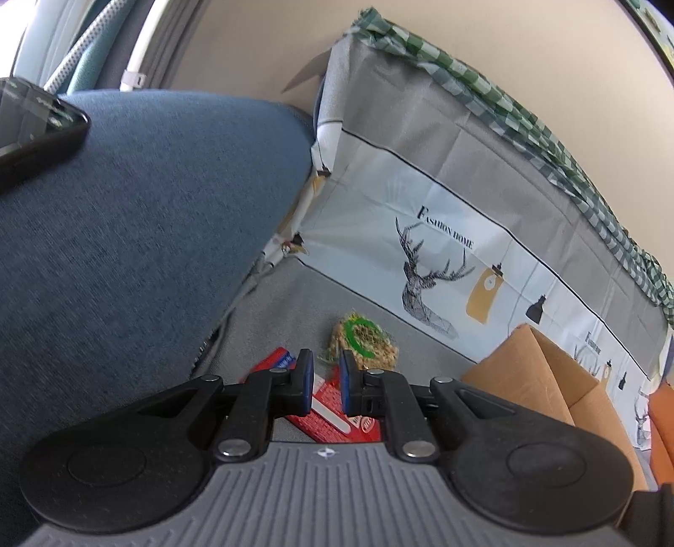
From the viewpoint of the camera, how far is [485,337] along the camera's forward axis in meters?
0.567

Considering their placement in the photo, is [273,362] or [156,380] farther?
[273,362]

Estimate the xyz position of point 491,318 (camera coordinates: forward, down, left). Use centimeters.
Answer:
(59.7, 7.9, -34.6)

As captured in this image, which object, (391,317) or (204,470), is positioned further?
(391,317)

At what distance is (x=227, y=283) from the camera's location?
0.165 meters

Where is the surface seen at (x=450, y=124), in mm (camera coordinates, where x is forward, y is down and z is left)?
(507, -296, -231)

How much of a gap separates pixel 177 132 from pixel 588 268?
0.883 metres

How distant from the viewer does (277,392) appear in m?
0.096

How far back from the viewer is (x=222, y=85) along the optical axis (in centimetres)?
64.8

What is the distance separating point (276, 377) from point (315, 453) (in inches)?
1.67

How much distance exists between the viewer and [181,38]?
54.3 cm

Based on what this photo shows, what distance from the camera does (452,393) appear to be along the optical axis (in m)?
0.083

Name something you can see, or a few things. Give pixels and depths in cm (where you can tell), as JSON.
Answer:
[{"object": "brittle bag", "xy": [365, 343], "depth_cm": 33.2}, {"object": "black phone", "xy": [30, 126]}, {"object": "wafer pack", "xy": [333, 415], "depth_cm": 25.6}, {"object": "deer-print cover", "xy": [430, 269], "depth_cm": 56.1}]

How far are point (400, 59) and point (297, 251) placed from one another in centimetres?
40.4

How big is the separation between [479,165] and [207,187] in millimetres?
556

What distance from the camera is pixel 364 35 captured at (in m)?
0.421

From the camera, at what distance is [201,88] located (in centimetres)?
65.1

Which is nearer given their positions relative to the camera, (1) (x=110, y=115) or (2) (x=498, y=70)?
(1) (x=110, y=115)
